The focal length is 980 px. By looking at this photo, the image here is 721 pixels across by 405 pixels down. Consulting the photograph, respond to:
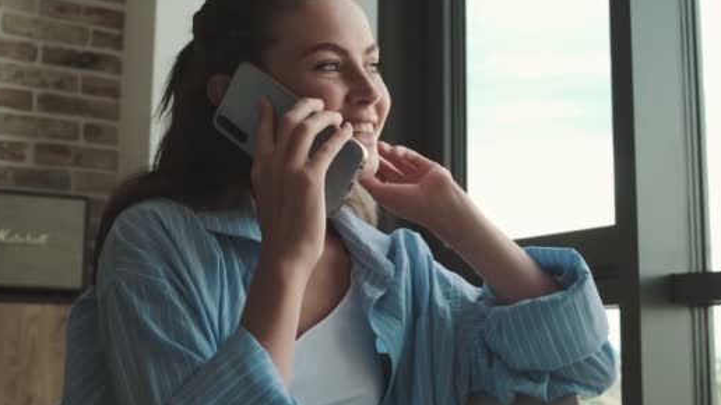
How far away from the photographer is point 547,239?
2.28 m

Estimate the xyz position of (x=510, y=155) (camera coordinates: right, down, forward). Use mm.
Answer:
(393, -122, 2545)

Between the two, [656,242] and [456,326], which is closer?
[456,326]

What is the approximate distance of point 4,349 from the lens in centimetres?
263

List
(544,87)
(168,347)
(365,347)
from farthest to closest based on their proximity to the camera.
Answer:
1. (544,87)
2. (365,347)
3. (168,347)

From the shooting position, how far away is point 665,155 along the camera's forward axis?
6.43 feet

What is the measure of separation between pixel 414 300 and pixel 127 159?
73.4 inches

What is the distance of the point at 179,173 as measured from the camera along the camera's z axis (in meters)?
1.44

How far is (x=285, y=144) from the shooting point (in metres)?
1.23

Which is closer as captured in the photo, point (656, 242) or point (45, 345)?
point (656, 242)

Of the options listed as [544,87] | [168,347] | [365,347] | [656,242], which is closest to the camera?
[168,347]

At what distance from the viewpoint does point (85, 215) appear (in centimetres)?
290

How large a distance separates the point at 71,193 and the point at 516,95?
1.47m

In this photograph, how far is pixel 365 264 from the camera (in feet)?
4.67

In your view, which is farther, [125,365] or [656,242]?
[656,242]

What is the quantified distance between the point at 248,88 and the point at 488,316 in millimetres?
464

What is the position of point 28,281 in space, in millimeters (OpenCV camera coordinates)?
(-933, 222, 2768)

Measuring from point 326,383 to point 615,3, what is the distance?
1144 millimetres

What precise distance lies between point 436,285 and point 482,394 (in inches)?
8.1

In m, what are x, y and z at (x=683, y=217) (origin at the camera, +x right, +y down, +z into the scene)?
(0.65, 0.03, 1.95)

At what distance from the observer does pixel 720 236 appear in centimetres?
192

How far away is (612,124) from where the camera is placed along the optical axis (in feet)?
6.71

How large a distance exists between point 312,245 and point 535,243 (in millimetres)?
1258
